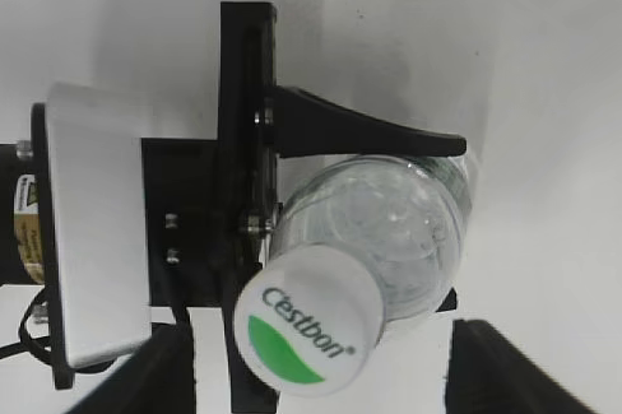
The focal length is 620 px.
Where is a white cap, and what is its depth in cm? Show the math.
Location: (309, 316)
Endpoints: (266, 383), (351, 256)
Apparent size = sqrt((351 - 266)^2 + (383 - 256)^2) = 153 px
Real size: about 3.3 cm
Depth = focal length * real size / apparent size = 620 * 3.3 / 153 = 13.4 cm
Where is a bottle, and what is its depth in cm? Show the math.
Location: (368, 237)
Endpoints: (279, 224), (438, 304)
Apparent size = sqrt((438 - 279)^2 + (304 - 224)^2) = 178 px
Real size: about 5.3 cm
Depth = focal length * real size / apparent size = 620 * 5.3 / 178 = 18.5 cm
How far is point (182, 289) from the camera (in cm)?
21.0
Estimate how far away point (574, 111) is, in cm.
27.2
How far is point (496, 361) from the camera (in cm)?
9.9
